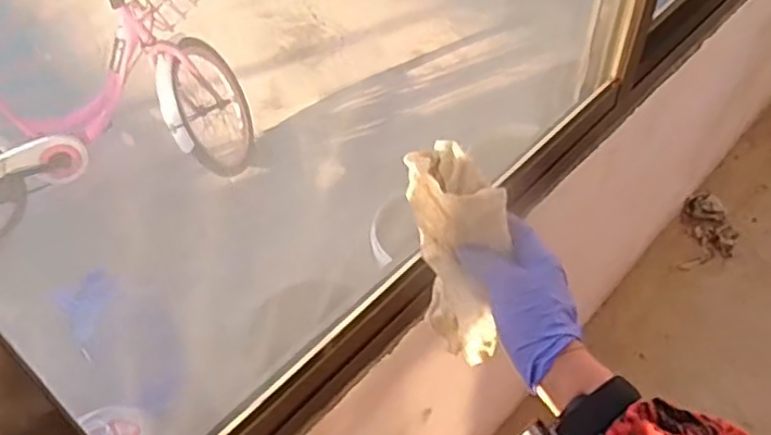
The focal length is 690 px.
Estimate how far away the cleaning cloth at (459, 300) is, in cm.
58.6
